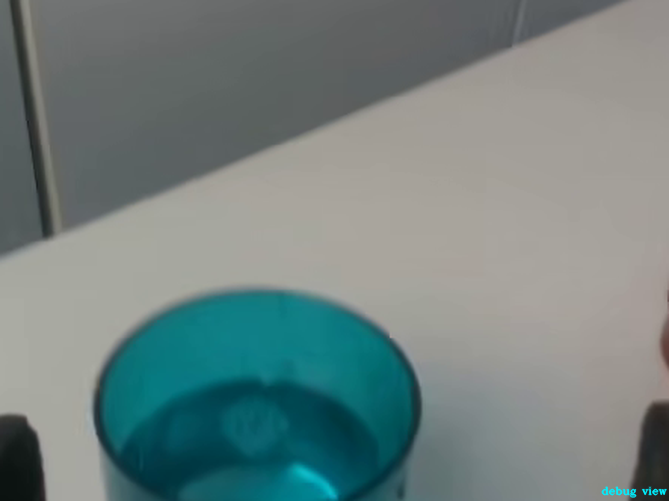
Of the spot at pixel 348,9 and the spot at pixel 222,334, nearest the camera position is the spot at pixel 222,334.
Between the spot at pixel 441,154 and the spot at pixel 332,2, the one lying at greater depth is the spot at pixel 332,2.
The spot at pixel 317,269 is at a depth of 39.1 centimetres.
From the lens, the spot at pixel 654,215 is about 44.9 centimetres away.
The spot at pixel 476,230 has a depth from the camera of 42.5 centimetres.
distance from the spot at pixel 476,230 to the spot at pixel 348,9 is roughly 23.9 centimetres
